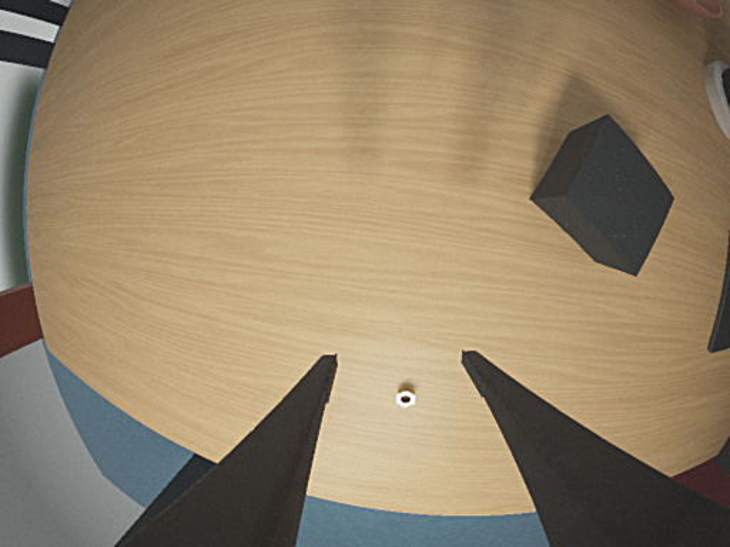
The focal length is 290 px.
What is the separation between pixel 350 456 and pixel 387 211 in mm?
213

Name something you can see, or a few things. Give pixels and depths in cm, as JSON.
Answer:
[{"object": "nut", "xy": [402, 399], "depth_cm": 20.2}, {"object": "block", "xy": [605, 195], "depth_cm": 11.0}]

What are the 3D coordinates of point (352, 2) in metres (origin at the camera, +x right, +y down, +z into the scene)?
(-0.009, -0.200, 0.147)

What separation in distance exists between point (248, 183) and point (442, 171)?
0.434 feet

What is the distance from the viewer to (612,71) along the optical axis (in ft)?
0.408

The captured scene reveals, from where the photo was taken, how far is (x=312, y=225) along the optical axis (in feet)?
0.615

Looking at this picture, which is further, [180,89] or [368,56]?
[180,89]

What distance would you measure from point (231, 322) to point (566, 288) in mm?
254

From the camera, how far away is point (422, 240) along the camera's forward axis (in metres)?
0.178

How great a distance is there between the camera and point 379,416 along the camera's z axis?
21.1cm

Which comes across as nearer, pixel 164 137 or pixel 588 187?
pixel 588 187

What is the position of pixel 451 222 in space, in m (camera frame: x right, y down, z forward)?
(0.054, -0.031, 0.173)

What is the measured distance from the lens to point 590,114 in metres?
0.139

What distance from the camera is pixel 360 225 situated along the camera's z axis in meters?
0.183

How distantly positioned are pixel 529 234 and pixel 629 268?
7.0cm

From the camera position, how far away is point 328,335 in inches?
7.97

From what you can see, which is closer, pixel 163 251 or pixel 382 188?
pixel 382 188

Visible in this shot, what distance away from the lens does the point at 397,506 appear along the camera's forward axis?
0.776 ft
